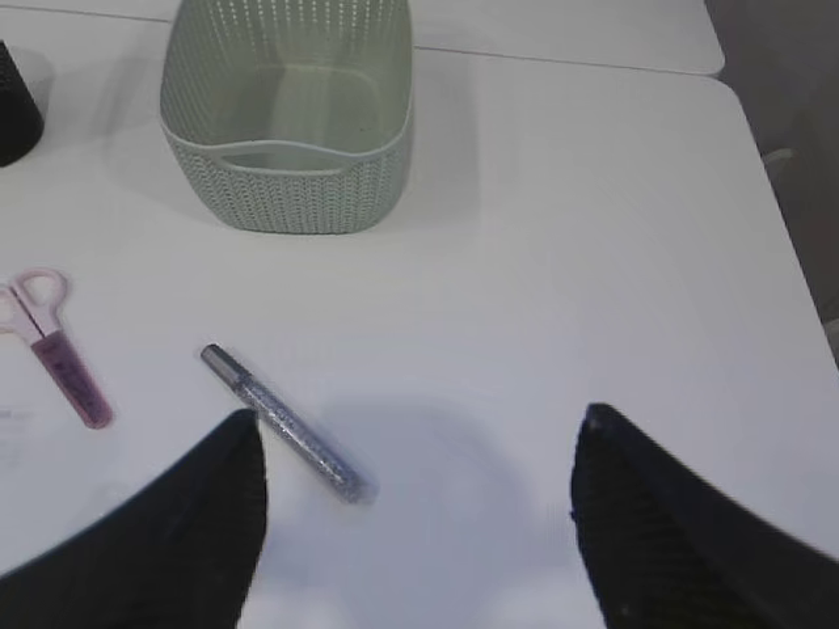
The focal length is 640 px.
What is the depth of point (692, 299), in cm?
45.0
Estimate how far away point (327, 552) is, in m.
0.340
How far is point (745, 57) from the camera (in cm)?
112.0
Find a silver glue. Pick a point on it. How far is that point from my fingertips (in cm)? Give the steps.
Where the fingertips would meet: at (415, 425), depth ≈ 12.1 cm
Silver glue: at (282, 422), depth ≈ 36.4 cm
Forward = object depth - fingertip depth = 36.4 - 12.1 = 24.3 cm
Right of the fingertips ≈ -7.8 cm
Down from the fingertips ≈ 4.9 cm
Distance = √(forward² + right² + down²) = √(24.3² + (-7.8)² + 4.9²) = 26.0 cm
